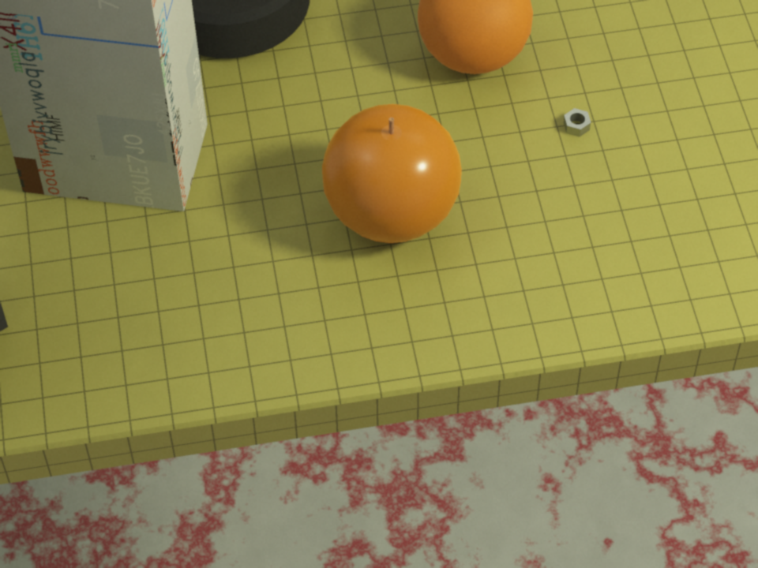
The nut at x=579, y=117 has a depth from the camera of 102.1 cm.
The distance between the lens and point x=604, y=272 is 96.6 cm.
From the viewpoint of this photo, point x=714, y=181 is 99.9 cm away.
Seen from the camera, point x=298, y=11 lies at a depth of 105.0 cm.
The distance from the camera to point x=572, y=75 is 104.2 cm.
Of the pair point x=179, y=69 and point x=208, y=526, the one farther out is point x=208, y=526.
